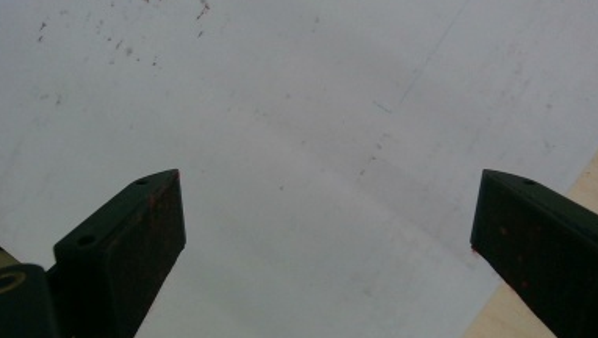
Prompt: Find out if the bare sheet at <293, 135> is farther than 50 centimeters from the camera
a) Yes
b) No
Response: b

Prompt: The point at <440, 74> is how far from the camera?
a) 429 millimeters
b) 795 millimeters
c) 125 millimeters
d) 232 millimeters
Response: d

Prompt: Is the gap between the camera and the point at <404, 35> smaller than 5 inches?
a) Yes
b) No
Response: b

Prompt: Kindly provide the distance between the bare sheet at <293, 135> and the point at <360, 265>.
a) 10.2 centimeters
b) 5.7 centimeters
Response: a

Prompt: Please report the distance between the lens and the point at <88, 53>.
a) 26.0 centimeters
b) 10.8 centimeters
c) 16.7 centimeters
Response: a

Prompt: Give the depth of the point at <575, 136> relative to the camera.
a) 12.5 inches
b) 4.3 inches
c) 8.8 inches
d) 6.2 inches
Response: c

